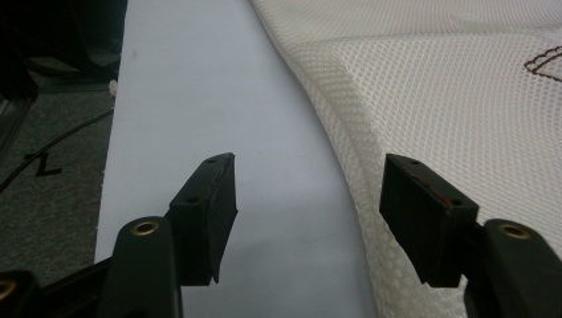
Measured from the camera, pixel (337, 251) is 13.1 cm away.
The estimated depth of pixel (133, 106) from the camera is 17.5 cm.
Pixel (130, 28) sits 22.1 cm from the camera.
